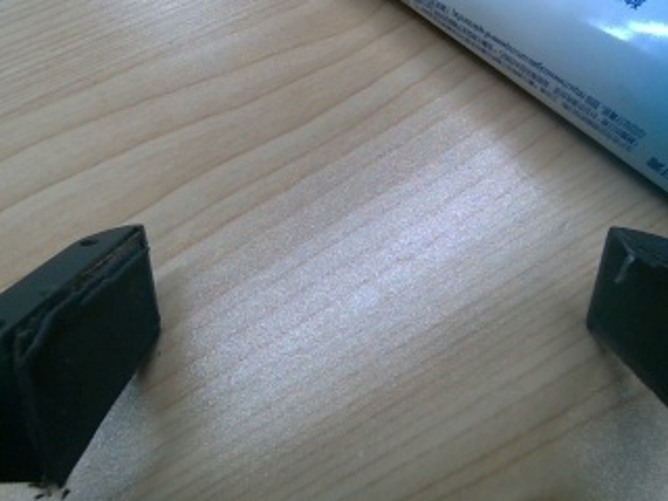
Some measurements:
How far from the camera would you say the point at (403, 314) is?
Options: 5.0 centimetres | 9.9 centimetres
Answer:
9.9 centimetres
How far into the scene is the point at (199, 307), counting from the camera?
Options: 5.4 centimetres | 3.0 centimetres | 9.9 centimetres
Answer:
9.9 centimetres
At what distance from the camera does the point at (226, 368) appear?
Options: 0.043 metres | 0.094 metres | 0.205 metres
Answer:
0.094 metres
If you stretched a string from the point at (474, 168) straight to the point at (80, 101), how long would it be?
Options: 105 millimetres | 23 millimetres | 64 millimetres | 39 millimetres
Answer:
105 millimetres
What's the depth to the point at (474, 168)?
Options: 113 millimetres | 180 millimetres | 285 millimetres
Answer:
113 millimetres
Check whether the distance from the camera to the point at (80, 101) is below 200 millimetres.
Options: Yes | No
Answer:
Yes
